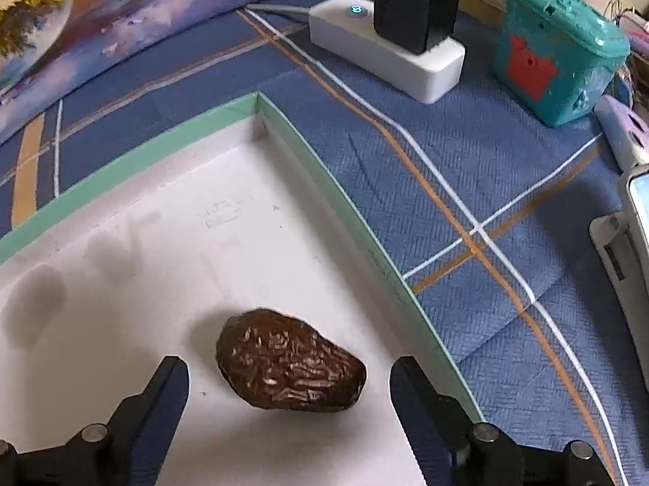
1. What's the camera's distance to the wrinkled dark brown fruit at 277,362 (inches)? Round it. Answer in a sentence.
The wrinkled dark brown fruit at 277,362 lies at roughly 5 inches from the camera.
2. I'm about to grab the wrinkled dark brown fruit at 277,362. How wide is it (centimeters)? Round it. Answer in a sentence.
The true width of the wrinkled dark brown fruit at 277,362 is 3 centimeters.
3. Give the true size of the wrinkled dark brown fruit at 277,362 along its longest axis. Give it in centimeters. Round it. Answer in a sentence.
The actual length of the wrinkled dark brown fruit at 277,362 is close to 5 centimeters.
